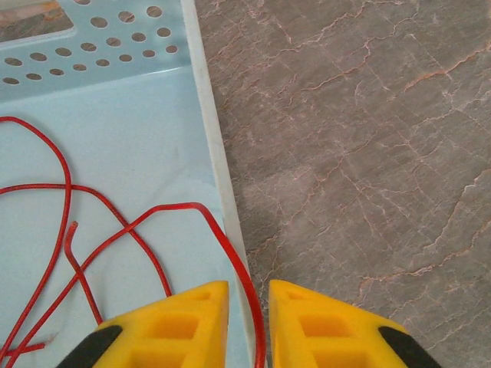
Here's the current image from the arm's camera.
- What is the fingertip distance to the blue basket at (115, 86)? Measure in cm. A rough figure will do.
- 17 centimetres.
